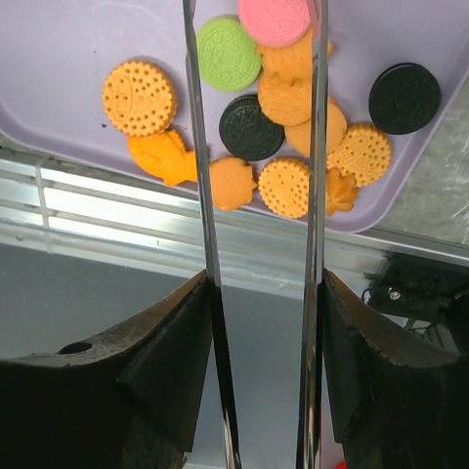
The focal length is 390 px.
To line up the gripper with the orange cookie near (139, 93), which way, right or left, should the orange cookie near (139, 93) be moved in the camera's view?
Answer:
right
Which half of the picture (right or left) would you mask so that the orange cookie near (139, 93) stays visible?
Answer:
right
